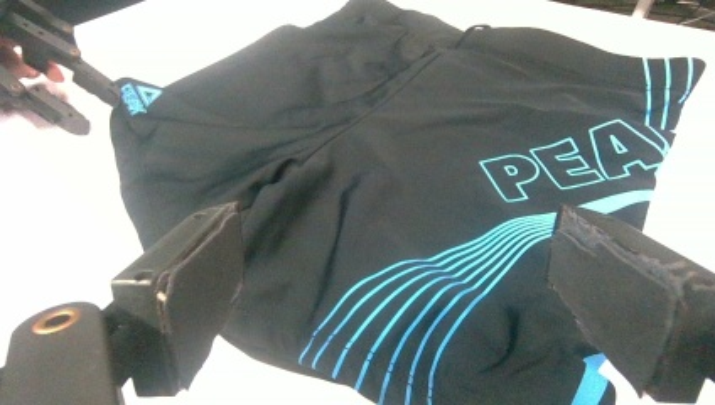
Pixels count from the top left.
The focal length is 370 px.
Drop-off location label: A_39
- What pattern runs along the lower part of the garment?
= Curved blue stripes
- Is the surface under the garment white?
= Yes, it's white.
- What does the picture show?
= Black shorts with blue lines and lettering lie on a white surface, with dark gripper jaws in front and another gripper at the upper left.
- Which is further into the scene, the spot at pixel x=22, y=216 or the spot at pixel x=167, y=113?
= spot at pixel x=167, y=113
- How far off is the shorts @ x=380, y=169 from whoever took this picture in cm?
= 24.2
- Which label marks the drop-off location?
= A_39
